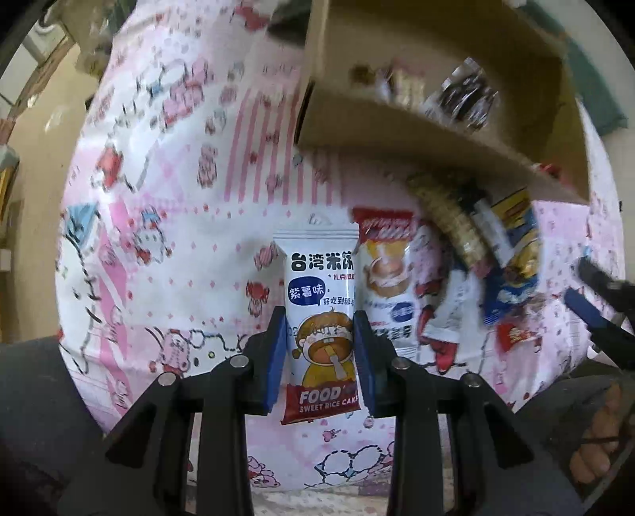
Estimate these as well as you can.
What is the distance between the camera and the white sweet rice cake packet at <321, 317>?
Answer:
11.0cm
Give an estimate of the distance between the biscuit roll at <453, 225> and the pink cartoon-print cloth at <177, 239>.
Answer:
19.3cm
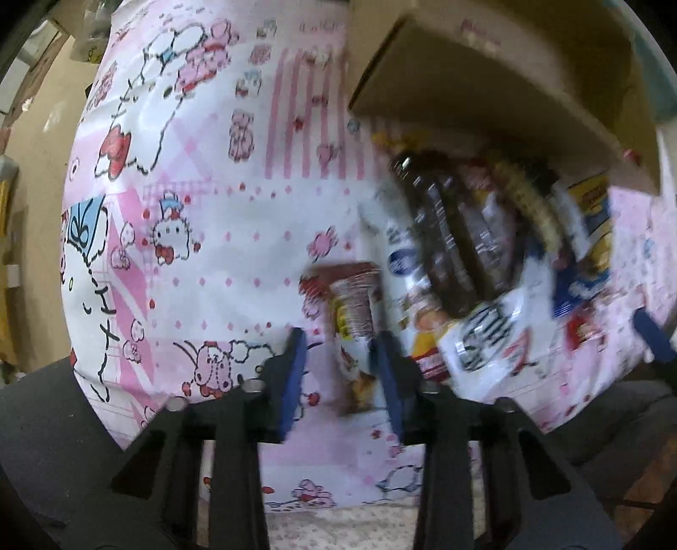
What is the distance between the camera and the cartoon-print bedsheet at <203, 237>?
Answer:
12.1cm
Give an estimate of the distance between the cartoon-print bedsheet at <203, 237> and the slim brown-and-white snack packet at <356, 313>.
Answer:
8.6cm
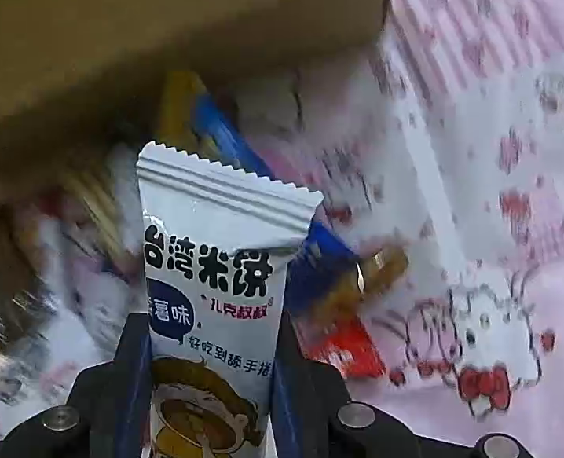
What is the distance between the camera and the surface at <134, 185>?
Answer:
21.3cm
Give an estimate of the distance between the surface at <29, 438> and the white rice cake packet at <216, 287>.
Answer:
4.6cm
